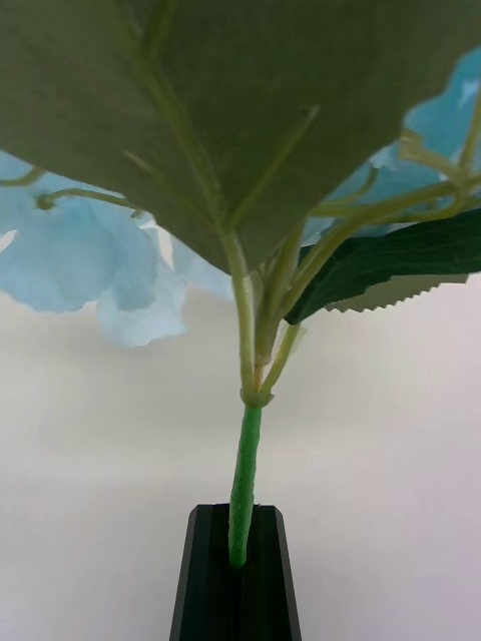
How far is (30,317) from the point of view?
209mm

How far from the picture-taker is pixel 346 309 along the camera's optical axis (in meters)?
0.273

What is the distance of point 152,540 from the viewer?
231 mm

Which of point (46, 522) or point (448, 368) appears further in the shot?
point (448, 368)

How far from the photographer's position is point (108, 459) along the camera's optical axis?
0.730 ft

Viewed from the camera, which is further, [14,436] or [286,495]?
[286,495]

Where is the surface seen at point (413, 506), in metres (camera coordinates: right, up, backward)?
(0.134, -0.142, -0.298)

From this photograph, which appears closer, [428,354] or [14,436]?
[14,436]

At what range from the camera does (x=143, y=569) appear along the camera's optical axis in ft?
0.752

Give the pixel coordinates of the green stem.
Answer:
(244, 471)

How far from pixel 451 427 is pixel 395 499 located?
0.243ft

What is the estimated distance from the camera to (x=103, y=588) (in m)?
0.222

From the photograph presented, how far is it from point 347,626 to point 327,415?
155mm

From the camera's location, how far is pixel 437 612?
0.306 m

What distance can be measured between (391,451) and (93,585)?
21.4cm

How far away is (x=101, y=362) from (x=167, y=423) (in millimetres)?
53

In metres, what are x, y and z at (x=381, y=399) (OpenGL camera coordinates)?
(0.105, -0.057, -0.287)

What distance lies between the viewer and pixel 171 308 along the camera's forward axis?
23.4cm
